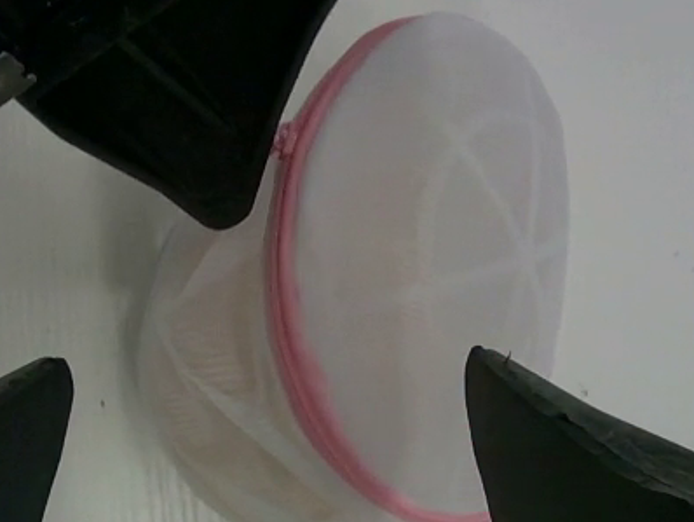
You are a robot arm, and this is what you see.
Looking at this photo, is the spot at pixel (x=110, y=271) farther from the camera than the spot at pixel (x=607, y=419)?
Answer: Yes
The spot at pixel (x=546, y=7) — depth in millimetres?
Answer: Approx. 387 millimetres
So how far away from us is the spot at pixel (x=583, y=247) in this picture in millimetres?
Answer: Approx. 376 millimetres
For the spot at pixel (x=159, y=208) and the spot at pixel (x=665, y=521), whose distance to the camera is larger?
Answer: The spot at pixel (x=159, y=208)
Estimate the real-world distance between the spot at pixel (x=159, y=208) and the spot at pixel (x=590, y=467). (Unit: millimetres)
Answer: Approx. 241 millimetres
What is the Euclidean distance between the spot at pixel (x=546, y=7) and the spot at pixel (x=583, y=247) in millimetres?
Answer: Approx. 132 millimetres
Quick check: how far is the spot at pixel (x=665, y=521) from the spot at pixel (x=110, y=271) in millimetres?
Answer: Approx. 253 millimetres
